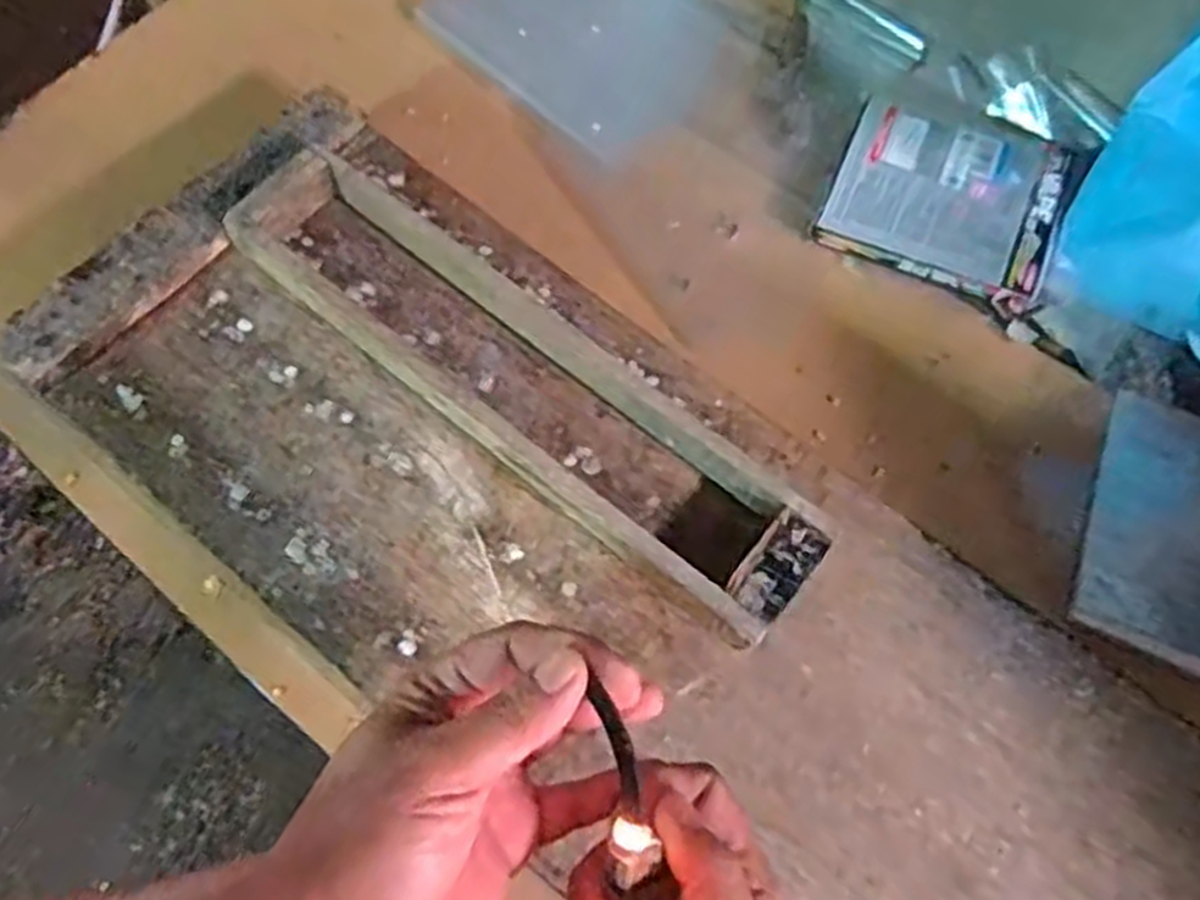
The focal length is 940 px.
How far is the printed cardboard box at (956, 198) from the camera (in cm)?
72.3
